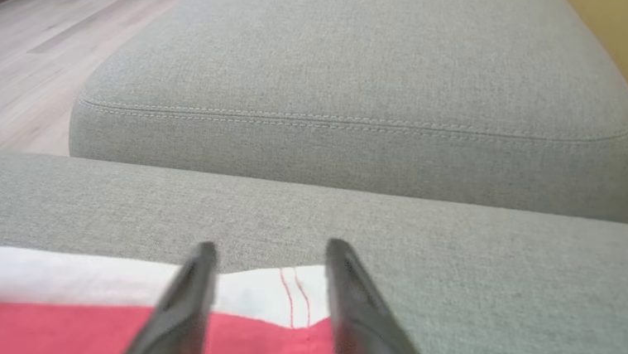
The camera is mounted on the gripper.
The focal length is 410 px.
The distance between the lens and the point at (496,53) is 39 cm.
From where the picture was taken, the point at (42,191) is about 21 cm away.
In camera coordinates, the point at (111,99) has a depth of 39 cm.
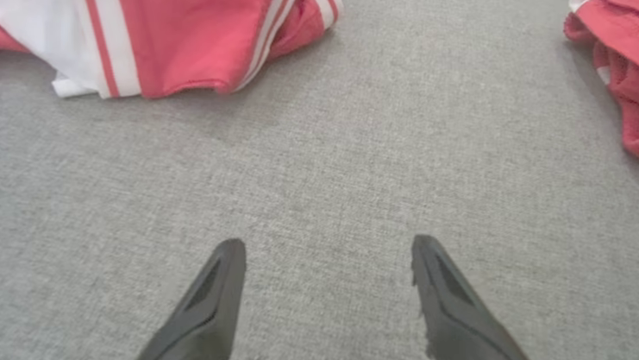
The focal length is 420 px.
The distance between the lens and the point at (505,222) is 16 cm.
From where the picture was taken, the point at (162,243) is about 14 cm away.
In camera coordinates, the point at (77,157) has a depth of 17 cm.
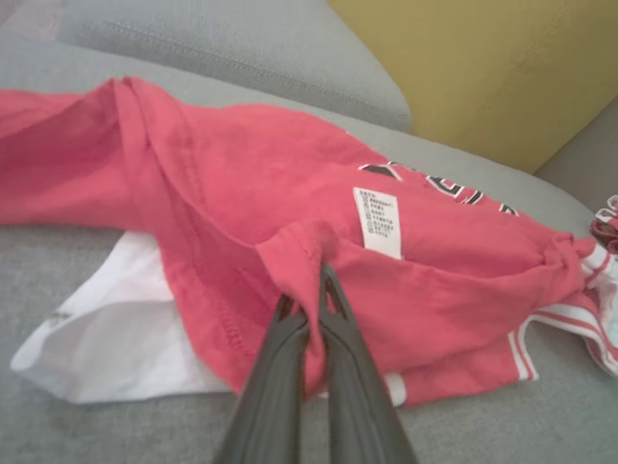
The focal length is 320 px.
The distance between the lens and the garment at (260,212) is 13 cm.
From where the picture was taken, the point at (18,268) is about 10 cm away.
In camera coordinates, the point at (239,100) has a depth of 26 cm.
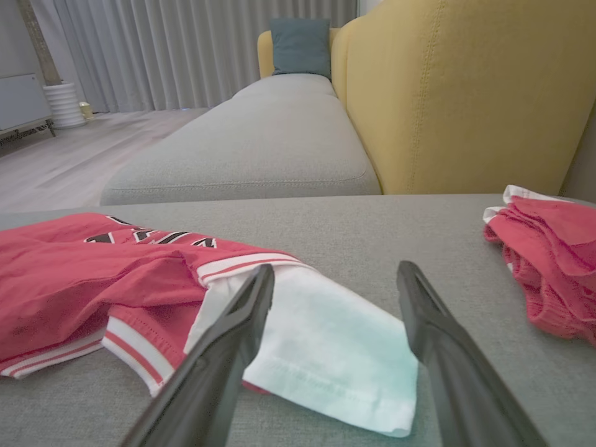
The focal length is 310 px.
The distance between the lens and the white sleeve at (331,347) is 17 cm.
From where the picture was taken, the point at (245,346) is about 8 cm away.
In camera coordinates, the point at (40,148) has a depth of 247 cm.
